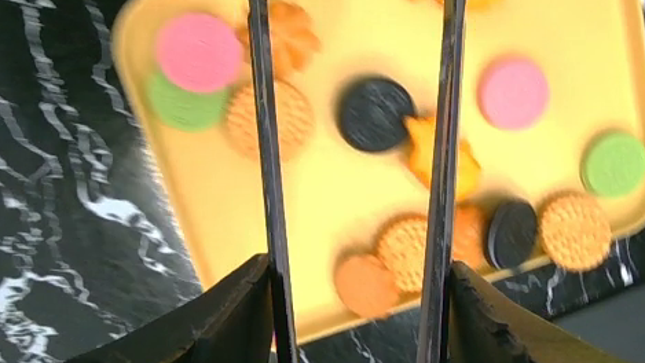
If you flipped this picture across its vertical axis, on which side of the pink cookie located at (198, 52) would the round black cookie located at (373, 107) be: right or left?
Answer:
left
From the camera's view, which way should the round black cookie located at (373, 107) not be slid if it is meant to get closer to the pink cookie located at (198, 52) sideways: left or right?
Answer:
right
